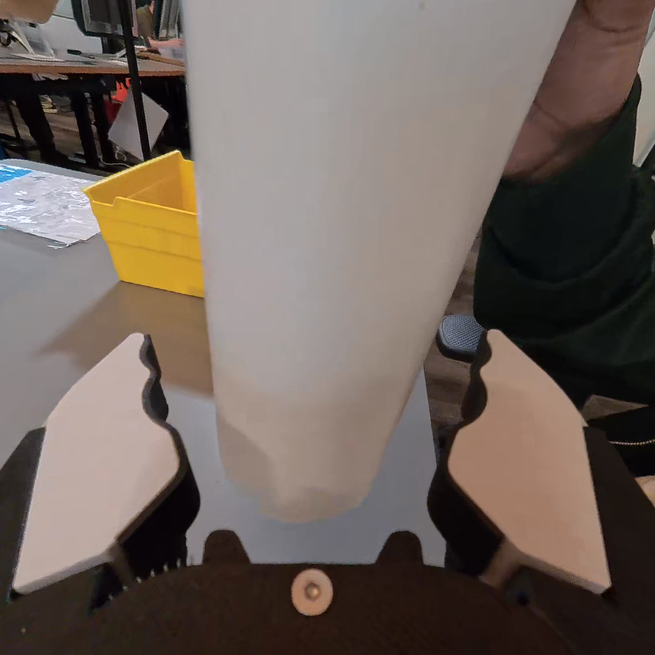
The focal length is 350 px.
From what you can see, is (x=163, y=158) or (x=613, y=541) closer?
(x=613, y=541)

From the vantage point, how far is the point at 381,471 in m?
0.263

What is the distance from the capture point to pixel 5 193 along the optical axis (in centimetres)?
53.3

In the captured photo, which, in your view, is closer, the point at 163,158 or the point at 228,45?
the point at 228,45

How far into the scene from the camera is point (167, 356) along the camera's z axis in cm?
32.2

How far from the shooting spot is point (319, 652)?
4.1 cm

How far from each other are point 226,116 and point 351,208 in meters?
0.028

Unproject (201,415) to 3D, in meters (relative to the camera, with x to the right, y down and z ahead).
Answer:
(-0.103, 0.072, 0.276)

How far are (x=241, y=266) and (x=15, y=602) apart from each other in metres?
0.069

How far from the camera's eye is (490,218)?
0.245 m

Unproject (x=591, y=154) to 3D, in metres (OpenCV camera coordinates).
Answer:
(0.132, -0.085, 0.187)

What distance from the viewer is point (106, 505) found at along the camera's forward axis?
0.203ft

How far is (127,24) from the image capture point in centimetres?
99.8

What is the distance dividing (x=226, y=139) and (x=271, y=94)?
0.013 meters

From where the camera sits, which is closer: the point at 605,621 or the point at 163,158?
the point at 605,621

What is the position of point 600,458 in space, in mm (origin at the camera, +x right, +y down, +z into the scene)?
(58, 28, 74)

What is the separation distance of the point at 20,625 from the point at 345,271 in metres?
0.078

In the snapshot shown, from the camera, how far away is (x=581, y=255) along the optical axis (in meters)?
0.241

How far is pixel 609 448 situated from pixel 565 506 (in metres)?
0.022

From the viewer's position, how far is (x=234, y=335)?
93mm

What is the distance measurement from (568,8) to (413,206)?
0.125 feet
